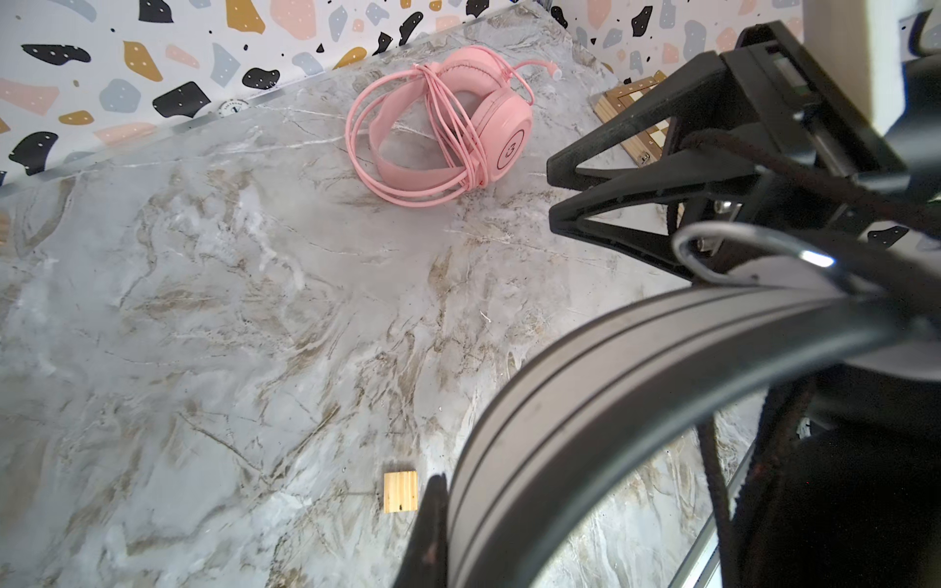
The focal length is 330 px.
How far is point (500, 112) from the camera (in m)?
0.373
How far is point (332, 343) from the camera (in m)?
0.347
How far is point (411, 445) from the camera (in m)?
0.327
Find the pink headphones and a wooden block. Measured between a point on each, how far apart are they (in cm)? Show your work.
Pink headphones: at (488, 137), depth ≈ 37.8 cm
Wooden block: at (400, 493), depth ≈ 29.8 cm
Offset across the image ≈ 34.9 cm
Depth offset = 37.8 − 29.8 = 8.0 cm
Distance = √(offset across the image² + depth offset²) = √(34.9² + 8.0²) = 35.8 cm
